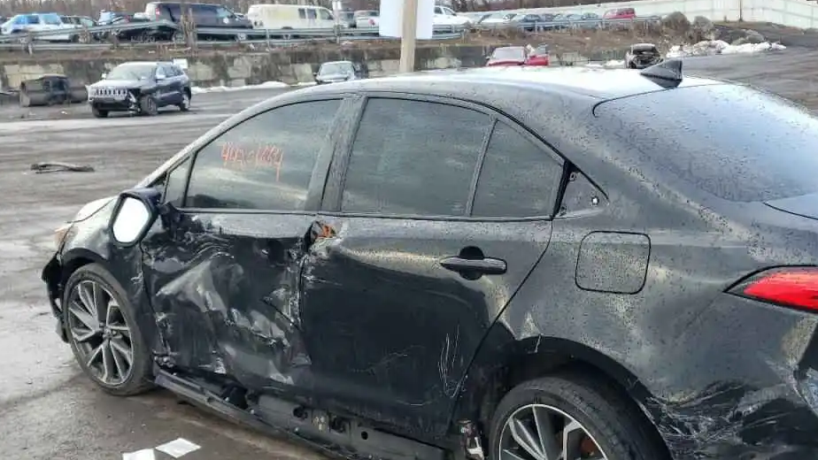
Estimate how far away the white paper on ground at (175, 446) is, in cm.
451.2
